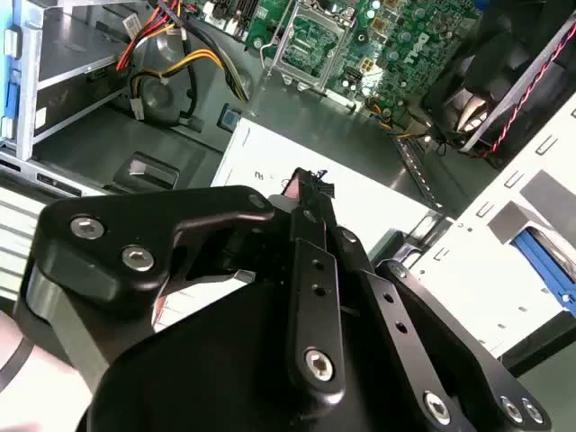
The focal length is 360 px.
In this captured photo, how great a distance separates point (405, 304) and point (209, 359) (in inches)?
2.64

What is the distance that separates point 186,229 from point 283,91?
0.213 meters

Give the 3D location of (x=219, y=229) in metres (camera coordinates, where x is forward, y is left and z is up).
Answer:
(0.100, 0.019, -0.004)

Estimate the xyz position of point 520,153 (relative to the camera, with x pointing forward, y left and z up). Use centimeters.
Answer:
(18.2, -12.1, 3.1)

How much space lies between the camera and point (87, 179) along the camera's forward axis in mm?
224

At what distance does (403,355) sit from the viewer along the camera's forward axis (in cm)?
7.4

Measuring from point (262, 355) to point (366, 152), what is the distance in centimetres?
20.5

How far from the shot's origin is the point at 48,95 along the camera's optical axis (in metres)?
0.213

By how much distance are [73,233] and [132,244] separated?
11 millimetres

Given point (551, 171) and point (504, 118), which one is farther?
point (551, 171)

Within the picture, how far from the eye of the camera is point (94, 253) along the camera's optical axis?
6.7 centimetres

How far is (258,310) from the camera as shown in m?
0.081

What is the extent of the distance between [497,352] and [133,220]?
61.0 cm

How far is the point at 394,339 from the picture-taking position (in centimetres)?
7.8

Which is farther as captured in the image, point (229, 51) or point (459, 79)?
point (229, 51)

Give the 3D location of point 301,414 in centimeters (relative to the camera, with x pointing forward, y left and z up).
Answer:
(6.0, -0.2, -3.4)

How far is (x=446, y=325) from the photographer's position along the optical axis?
0.100 m

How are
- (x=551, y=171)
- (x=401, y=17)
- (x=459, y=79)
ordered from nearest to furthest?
(x=459, y=79), (x=401, y=17), (x=551, y=171)

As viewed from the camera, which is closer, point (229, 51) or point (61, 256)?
point (61, 256)

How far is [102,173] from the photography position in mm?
245

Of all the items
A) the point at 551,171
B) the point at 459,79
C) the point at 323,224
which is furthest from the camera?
the point at 551,171

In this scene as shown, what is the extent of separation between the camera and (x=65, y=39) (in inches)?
10.17

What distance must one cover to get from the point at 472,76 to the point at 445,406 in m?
0.216
